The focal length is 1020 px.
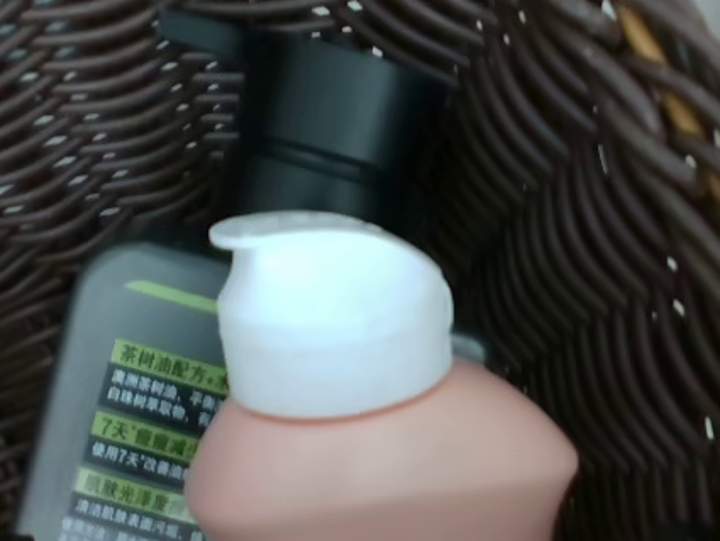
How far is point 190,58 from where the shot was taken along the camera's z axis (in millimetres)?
183

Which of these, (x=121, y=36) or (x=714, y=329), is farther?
(x=121, y=36)

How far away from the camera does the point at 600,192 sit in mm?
151

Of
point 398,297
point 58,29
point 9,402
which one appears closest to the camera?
point 398,297

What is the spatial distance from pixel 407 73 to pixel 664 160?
39 mm

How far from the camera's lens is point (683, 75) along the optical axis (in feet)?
0.442

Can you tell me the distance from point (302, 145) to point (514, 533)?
6.3 centimetres

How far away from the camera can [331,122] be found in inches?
5.86

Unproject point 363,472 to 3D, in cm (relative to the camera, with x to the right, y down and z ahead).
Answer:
(0.0, 2.3, 11.6)

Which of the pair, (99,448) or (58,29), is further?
(58,29)

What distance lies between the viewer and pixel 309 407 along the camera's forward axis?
0.118 meters

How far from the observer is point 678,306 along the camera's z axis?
14.8 centimetres

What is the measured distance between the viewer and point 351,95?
0.149m

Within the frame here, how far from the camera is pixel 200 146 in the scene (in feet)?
0.668

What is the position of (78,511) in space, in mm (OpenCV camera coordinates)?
(-38, 33, 138)

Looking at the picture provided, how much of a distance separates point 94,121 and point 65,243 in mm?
33
